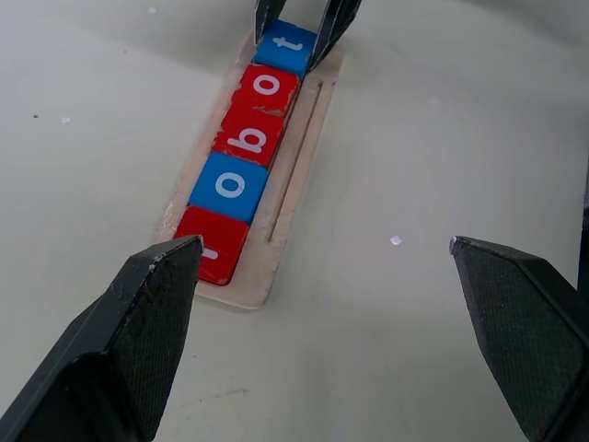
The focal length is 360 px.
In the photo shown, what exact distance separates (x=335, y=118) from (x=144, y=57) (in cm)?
11.9

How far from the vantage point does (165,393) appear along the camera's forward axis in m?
0.07

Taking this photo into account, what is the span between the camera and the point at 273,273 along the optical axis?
17.1cm

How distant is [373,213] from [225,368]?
0.339ft

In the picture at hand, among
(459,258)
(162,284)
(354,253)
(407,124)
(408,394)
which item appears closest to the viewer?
(162,284)

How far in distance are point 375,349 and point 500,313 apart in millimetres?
92

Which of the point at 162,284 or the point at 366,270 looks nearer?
the point at 162,284

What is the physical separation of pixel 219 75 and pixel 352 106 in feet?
0.26

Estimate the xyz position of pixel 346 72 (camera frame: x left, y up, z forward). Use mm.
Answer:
(-32, 92, 223)

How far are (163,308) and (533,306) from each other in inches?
2.82

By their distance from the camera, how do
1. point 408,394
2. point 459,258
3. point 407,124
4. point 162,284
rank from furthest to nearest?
1. point 407,124
2. point 408,394
3. point 459,258
4. point 162,284

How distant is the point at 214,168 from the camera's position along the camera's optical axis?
0.18 meters

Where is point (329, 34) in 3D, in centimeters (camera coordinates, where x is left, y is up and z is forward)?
(-2.0, 10.5, 20.2)

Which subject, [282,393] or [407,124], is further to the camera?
[407,124]

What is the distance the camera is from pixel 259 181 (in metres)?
0.18

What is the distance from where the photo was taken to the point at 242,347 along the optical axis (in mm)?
160

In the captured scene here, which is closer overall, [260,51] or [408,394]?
[408,394]

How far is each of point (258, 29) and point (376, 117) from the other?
8.5 centimetres

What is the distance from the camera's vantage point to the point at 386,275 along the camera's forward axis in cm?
17.7

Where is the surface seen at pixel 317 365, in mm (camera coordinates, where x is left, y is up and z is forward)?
(-10, -63, 159)

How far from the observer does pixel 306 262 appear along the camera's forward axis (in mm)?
177

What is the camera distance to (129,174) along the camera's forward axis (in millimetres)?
186

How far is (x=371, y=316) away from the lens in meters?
0.17
